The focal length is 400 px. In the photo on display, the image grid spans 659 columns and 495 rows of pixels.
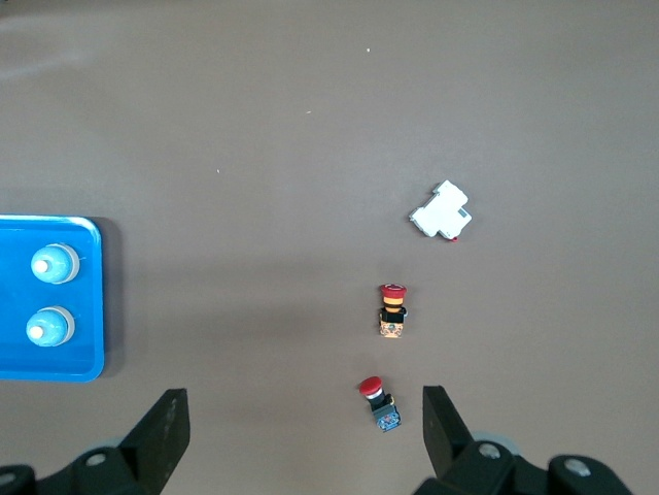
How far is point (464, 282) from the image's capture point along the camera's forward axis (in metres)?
0.618

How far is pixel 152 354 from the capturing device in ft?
2.141

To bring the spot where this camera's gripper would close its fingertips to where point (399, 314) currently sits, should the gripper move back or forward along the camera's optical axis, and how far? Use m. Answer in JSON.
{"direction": "forward", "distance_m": 0.438}

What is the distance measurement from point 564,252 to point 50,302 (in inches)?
32.52

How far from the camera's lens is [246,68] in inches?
23.89

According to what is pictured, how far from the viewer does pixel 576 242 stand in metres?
0.605

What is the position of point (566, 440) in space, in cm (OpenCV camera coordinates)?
(37.6, 30.6, 63.0)

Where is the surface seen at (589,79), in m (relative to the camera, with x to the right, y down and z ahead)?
(0.381, -0.250, 0.584)

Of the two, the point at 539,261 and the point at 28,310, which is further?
the point at 28,310

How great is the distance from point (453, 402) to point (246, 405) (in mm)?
335

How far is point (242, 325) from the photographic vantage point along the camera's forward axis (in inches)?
25.24

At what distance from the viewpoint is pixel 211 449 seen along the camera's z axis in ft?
2.170

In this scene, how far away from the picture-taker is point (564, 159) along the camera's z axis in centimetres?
59.5

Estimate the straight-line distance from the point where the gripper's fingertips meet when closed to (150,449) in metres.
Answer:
0.063

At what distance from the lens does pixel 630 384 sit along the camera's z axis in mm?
618

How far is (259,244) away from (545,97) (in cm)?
48.6

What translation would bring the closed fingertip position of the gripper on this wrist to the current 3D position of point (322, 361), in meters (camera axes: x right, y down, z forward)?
(-0.004, 0.120, 0.476)

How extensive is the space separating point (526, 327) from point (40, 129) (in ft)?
2.723

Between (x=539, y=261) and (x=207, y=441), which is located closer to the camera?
(x=539, y=261)

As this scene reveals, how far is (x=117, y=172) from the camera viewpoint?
24.79 inches

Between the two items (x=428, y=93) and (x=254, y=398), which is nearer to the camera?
(x=428, y=93)

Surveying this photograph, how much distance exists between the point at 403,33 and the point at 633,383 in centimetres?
64.6

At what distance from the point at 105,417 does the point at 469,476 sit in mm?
743

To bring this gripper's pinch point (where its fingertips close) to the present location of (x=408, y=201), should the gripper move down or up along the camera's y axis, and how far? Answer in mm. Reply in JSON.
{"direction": "up", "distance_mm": 133}

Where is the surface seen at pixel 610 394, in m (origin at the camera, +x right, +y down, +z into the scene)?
(0.438, 0.228, 0.621)
